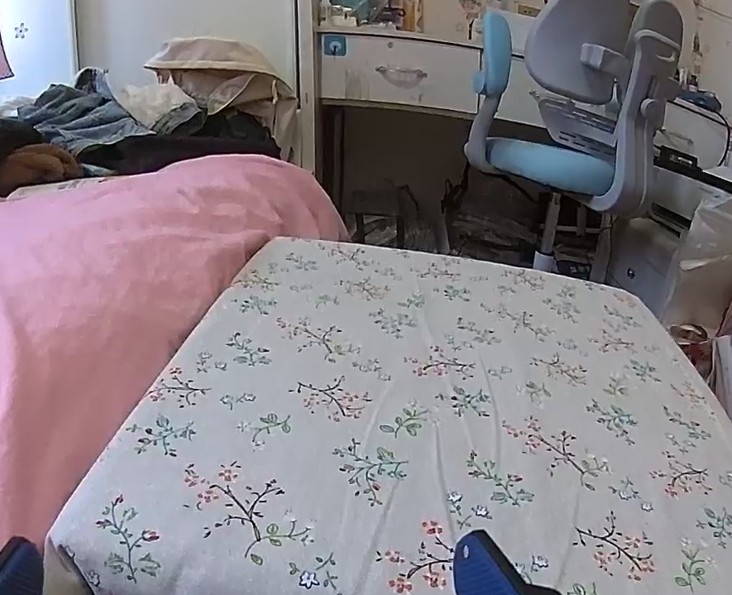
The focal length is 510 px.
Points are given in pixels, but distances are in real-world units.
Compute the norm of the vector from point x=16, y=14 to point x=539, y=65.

138.3 centimetres.

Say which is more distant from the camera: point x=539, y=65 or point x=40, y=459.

Point x=539, y=65.

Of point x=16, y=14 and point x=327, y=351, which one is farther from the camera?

Point x=16, y=14.

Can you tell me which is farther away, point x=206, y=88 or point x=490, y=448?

Point x=206, y=88.

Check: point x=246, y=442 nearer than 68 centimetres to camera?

Yes.

